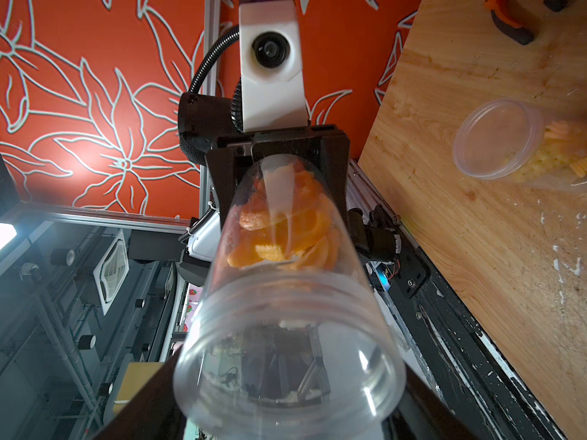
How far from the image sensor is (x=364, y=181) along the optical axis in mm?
663

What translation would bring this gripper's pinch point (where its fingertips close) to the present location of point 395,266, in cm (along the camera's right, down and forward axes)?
(20.2, 3.5, 39.6)

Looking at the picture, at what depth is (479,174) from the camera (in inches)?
9.02

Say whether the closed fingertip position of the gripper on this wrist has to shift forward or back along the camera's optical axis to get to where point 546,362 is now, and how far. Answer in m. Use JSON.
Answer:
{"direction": "forward", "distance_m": 0.174}

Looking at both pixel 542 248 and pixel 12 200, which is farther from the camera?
pixel 12 200

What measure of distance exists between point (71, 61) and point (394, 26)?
73.2cm

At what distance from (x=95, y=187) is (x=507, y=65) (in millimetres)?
923

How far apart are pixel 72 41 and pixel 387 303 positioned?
83.7 cm

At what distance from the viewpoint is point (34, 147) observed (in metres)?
0.60

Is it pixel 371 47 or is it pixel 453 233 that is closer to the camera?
pixel 453 233

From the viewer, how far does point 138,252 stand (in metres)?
0.87

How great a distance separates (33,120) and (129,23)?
0.33 meters

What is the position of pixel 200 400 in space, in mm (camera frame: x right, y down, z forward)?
(-26, 46, 68)

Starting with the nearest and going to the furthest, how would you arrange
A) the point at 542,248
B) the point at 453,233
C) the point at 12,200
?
1. the point at 542,248
2. the point at 453,233
3. the point at 12,200

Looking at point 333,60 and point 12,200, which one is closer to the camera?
point 333,60

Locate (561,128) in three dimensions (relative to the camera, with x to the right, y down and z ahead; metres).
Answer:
(0.239, -0.076, 0.227)

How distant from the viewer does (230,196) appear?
15.1 centimetres

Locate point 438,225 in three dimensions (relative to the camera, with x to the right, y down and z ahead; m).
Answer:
(0.239, 0.008, 0.417)

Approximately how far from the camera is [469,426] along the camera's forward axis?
339 mm

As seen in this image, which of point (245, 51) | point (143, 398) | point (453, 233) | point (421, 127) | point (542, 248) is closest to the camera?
point (143, 398)

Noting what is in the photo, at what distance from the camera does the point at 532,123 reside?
0.20 metres

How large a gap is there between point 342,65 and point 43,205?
90.4 centimetres

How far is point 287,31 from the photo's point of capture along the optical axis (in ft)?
0.47

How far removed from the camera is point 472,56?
0.39 meters

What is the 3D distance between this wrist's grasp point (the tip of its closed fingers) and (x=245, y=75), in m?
0.15

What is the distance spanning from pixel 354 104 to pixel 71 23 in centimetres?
65.2

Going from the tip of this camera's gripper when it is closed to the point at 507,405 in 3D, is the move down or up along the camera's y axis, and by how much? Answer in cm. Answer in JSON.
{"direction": "down", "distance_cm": 15.3}
